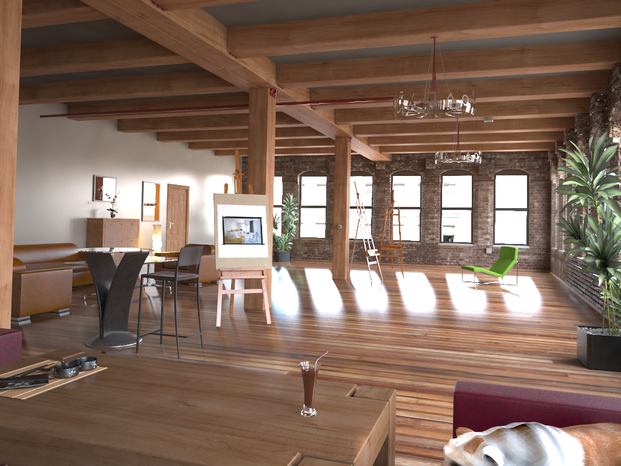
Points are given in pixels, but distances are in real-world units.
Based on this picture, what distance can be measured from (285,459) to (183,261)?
3.50m

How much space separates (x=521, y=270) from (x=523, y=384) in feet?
37.6

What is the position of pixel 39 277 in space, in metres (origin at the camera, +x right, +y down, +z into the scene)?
(-3.29, 0.84, 6.52)

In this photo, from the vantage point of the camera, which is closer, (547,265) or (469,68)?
(469,68)

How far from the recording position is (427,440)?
10.1ft

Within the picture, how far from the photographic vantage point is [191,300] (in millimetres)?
8146

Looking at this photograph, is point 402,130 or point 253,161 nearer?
point 253,161

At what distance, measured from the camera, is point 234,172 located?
56.3ft

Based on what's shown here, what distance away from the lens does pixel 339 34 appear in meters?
5.60

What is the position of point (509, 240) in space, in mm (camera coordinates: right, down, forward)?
(5620, 917, 15202)

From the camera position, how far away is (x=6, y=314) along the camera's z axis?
345cm

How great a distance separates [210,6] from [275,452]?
15.8 feet

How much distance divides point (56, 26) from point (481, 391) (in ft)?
19.8

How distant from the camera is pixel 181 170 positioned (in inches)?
560

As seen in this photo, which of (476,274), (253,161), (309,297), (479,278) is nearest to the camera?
(253,161)

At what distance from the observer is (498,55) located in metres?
6.49

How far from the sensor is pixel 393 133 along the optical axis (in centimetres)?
1132

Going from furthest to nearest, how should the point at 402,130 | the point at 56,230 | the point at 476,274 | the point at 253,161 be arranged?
the point at 476,274 → the point at 402,130 → the point at 56,230 → the point at 253,161

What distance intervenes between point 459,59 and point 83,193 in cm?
780

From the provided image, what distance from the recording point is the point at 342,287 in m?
10.2

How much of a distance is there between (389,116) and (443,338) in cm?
506

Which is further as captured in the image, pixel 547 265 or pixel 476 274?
pixel 547 265

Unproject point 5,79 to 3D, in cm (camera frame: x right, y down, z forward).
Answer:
(-194, -82, 342)
